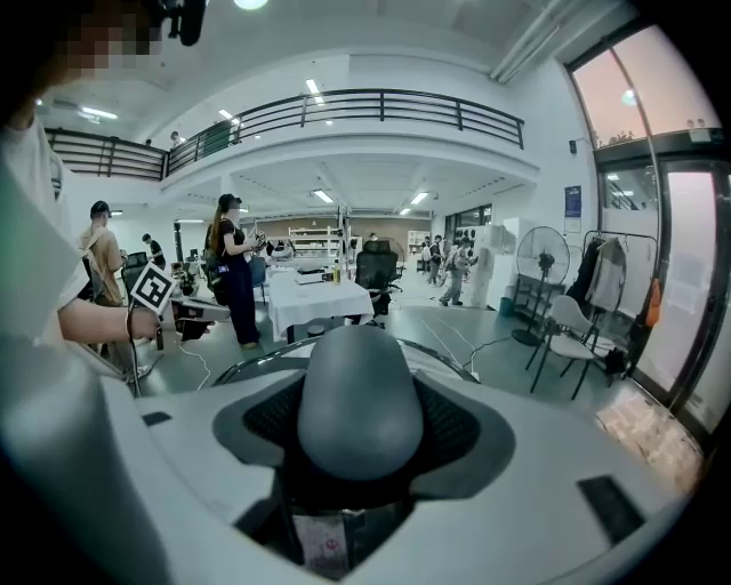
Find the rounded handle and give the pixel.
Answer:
[360, 400]

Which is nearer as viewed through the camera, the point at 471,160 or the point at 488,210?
the point at 471,160

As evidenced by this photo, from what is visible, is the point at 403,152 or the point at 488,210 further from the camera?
the point at 488,210

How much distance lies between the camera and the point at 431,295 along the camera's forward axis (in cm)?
383.8

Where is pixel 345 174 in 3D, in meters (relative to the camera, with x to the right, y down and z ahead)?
(-0.369, -2.545, 3.409)

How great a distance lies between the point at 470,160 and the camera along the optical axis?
1.97m

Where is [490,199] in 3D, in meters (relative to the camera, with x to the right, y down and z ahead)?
(3.074, -2.150, 3.304)

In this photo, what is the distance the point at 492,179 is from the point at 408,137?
7.810 ft

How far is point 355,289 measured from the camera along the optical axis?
4.142ft

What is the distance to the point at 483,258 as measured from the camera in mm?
3139

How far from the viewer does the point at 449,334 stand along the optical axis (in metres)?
2.02

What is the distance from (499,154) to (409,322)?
3.02m

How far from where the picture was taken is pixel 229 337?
1.87m

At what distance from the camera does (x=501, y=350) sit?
160.4 cm

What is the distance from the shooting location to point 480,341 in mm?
1826

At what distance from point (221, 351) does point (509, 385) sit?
2935 millimetres

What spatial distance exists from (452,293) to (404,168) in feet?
9.37

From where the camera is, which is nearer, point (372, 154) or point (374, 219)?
point (372, 154)
